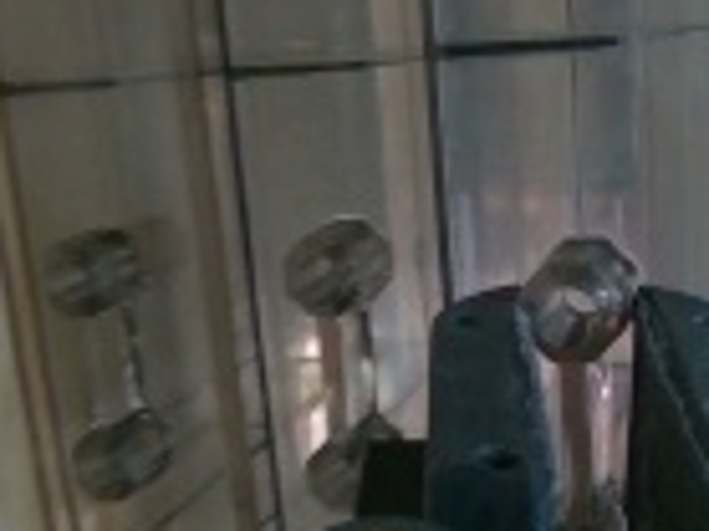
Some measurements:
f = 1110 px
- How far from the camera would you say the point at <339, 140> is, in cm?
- 13.9 cm
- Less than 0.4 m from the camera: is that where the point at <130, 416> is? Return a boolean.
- True
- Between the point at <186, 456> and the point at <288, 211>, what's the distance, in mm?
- 38 mm
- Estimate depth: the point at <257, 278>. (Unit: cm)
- 14.6 cm
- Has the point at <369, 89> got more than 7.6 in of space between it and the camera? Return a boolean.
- False
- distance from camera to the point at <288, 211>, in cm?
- 14.2 cm
